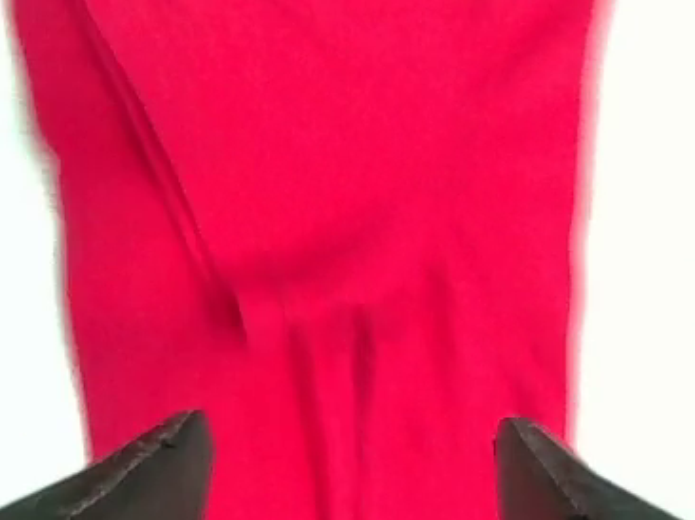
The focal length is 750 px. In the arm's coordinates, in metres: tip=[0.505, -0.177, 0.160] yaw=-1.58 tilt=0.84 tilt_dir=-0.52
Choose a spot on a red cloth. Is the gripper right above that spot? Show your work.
Red cloth: pixel (308, 93)
Spot straight below the gripper: (175, 333)
Error right in the image ≈ 0.050 m
Error up in the image ≈ 0.087 m
Image right, in the arm's axes = (cos(yaw), sin(yaw)) = (cos(-1.58), sin(-1.58)) = (-0.009, -1.000)
Image up, in the arm's axes = (-sin(yaw), cos(yaw)) = (1.000, -0.009)
Move = error right · image right + error up · image up = 0.050 · (-0.009, -1.000) + 0.087 · (1.000, -0.009) = (0.087, -0.051) m
Goal = tip + move = (0.505, -0.177) + (0.087, -0.051) = (0.592, -0.228) m
Length of the move = √(0.087² + (-0.051)²) = 0.101 m
Lined up (within 0.02 m)? 0.101 ≥ 0.02, so no
